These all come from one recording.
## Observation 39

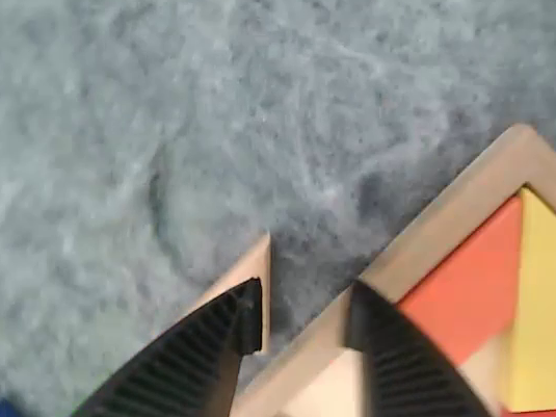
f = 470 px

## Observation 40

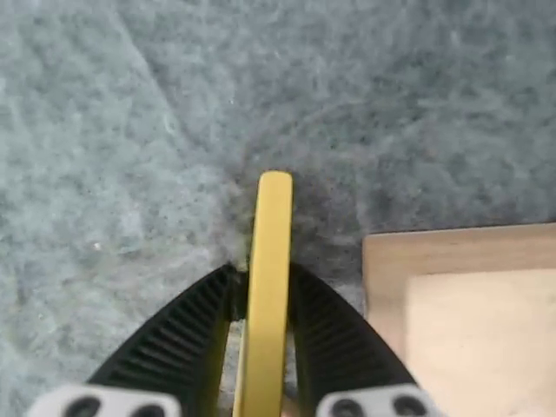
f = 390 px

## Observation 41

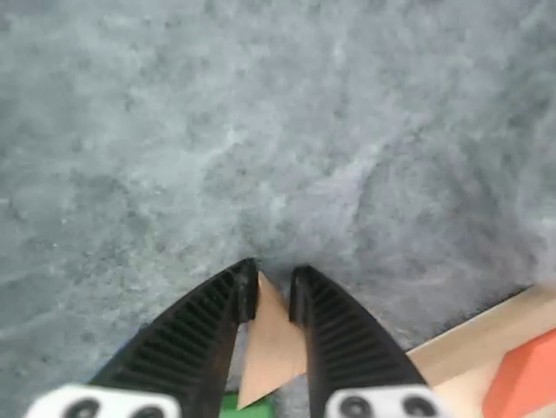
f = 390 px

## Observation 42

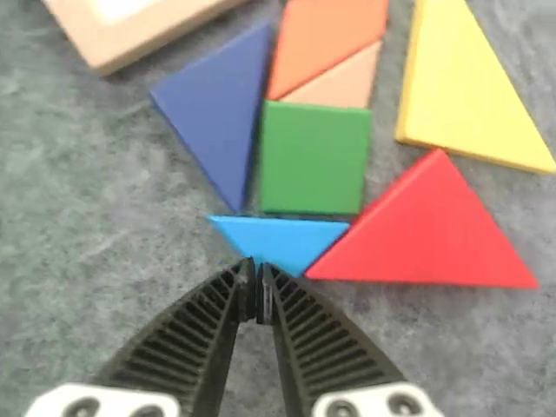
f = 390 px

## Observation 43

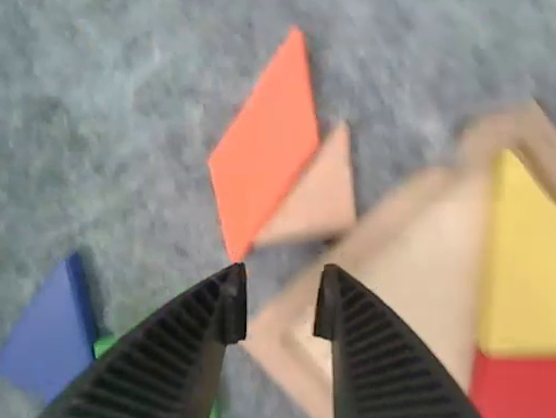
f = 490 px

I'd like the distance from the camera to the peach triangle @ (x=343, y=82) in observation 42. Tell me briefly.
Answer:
13.8 cm or so.
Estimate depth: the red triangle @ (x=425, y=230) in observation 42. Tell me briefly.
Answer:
About 13.8 cm from the camera.
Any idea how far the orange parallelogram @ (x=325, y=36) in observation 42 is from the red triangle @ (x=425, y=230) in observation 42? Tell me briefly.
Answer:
About 7.5 cm.
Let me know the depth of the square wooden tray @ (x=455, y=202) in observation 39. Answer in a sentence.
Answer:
It's about 12.5 cm away.
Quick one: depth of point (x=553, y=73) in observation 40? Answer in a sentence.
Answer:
It's about 9.6 cm away.
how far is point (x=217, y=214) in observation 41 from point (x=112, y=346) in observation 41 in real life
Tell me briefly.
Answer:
Somewhere around 6.1 cm.
